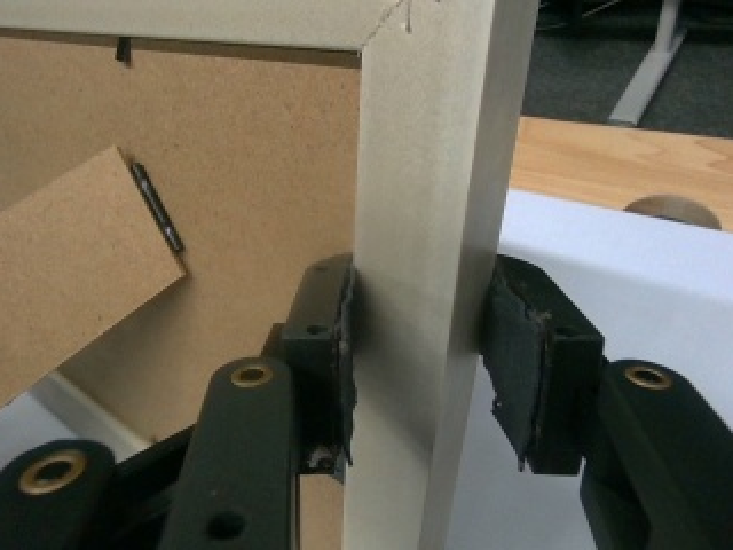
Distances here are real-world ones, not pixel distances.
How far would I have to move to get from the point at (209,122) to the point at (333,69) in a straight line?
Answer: Roughly 4.9 cm in a straight line.
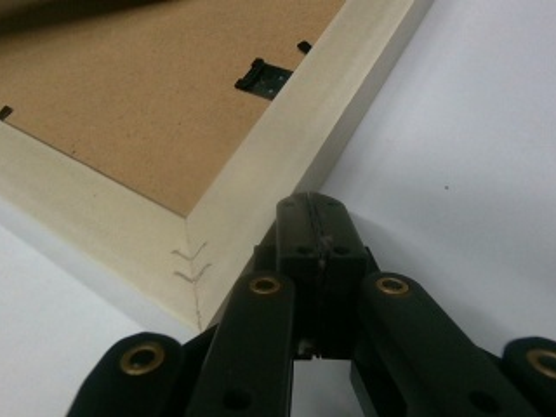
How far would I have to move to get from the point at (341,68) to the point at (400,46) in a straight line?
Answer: Roughly 3.4 cm in a straight line.
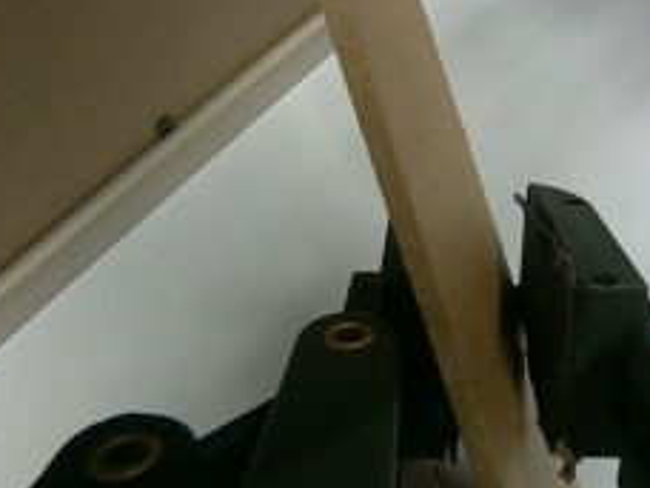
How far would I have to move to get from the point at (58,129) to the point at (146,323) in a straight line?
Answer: Roughly 5.3 cm in a straight line.
